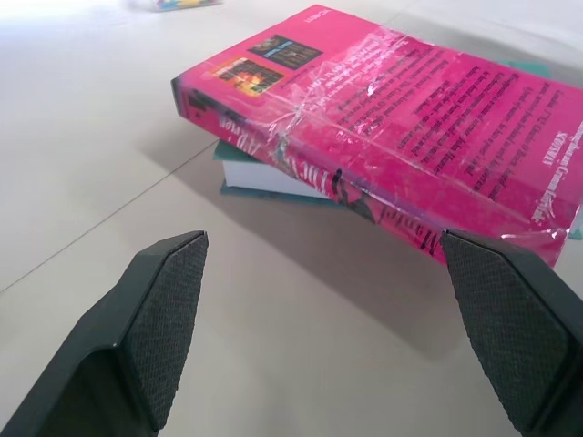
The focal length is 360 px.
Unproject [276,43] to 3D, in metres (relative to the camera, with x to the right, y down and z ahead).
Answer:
(-0.011, -0.128, 0.258)

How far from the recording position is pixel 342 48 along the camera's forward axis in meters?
0.254

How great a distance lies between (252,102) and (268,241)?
8.5cm

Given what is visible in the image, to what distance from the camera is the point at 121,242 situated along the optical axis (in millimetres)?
227

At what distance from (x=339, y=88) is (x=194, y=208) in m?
0.123

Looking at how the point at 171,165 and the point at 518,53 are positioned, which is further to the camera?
the point at 518,53

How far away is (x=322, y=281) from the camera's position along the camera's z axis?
20.6 cm

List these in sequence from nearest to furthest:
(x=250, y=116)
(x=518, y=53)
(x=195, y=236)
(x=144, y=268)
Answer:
(x=144, y=268), (x=195, y=236), (x=250, y=116), (x=518, y=53)

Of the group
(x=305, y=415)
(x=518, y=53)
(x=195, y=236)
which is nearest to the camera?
(x=195, y=236)

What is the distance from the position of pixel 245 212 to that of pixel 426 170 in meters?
0.118

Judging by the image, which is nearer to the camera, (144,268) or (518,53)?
(144,268)

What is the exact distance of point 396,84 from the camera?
8.95 inches

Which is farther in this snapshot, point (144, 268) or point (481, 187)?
point (481, 187)

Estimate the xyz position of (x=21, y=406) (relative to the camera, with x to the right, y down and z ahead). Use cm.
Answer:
(-3.9, 2.7, 5.1)

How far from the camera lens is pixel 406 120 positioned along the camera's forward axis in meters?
0.205

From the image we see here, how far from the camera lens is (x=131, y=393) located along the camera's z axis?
0.062 metres

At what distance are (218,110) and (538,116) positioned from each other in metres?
0.189

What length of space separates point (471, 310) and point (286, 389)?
10.8 centimetres

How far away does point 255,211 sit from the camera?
9.48 inches

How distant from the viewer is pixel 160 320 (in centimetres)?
6.9

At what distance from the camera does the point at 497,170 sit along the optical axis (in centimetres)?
17.9

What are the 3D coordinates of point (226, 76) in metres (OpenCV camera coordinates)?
(-0.042, -0.094, 0.232)

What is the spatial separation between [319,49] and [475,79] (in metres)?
0.107
